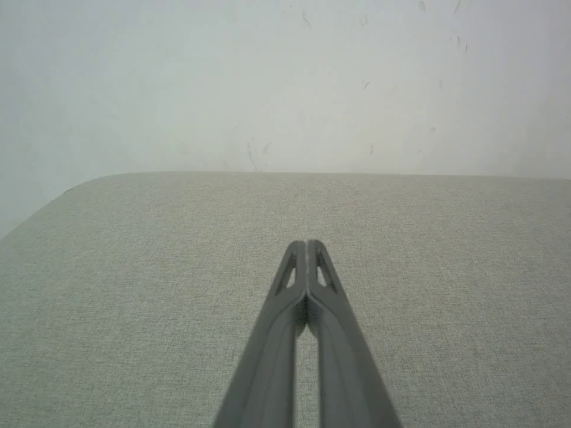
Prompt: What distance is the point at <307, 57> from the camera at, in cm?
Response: 52.0 centimeters

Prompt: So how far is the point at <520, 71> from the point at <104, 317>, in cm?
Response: 74.4 centimeters

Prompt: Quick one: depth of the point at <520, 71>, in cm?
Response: 50.6 centimeters

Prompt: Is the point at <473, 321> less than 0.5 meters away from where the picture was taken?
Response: Yes

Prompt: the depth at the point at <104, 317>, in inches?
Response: 9.8 inches

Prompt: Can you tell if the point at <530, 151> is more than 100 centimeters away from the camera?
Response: No

